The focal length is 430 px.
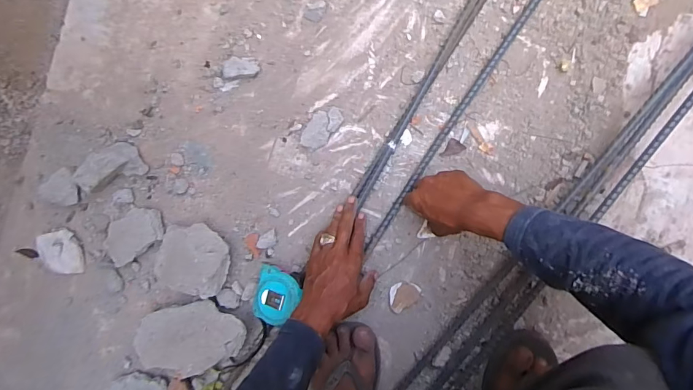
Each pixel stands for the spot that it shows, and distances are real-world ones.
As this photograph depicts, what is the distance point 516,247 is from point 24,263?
0.770m

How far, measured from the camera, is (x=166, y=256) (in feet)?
2.125

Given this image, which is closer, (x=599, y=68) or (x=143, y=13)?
(x=599, y=68)

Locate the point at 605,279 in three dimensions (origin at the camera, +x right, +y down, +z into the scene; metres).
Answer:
(0.238, 0.078, 0.395)

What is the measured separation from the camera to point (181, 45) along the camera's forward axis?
669mm

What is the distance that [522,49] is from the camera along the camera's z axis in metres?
0.610

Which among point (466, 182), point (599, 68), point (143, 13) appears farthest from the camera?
point (143, 13)

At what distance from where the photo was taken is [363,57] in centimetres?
63.6

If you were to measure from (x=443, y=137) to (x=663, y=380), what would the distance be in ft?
1.310

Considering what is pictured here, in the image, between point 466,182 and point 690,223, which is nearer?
point 466,182

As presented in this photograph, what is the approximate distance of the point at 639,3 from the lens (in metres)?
0.585

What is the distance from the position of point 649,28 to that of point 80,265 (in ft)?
3.054

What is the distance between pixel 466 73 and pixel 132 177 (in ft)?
1.765

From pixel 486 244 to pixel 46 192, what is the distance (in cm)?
70.6

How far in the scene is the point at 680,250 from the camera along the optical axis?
600mm

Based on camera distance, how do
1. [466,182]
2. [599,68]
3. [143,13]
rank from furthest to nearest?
[143,13], [599,68], [466,182]

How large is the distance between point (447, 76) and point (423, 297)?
0.328 m

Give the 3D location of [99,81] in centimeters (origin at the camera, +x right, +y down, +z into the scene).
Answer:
(-40.1, -18.3, 68.7)

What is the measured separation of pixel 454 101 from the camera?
0.623 meters

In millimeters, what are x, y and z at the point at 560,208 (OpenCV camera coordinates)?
(290, 18, 582)

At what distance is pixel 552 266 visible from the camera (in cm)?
43.8

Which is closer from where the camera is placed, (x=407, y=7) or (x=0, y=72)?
(x=407, y=7)

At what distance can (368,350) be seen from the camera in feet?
2.039
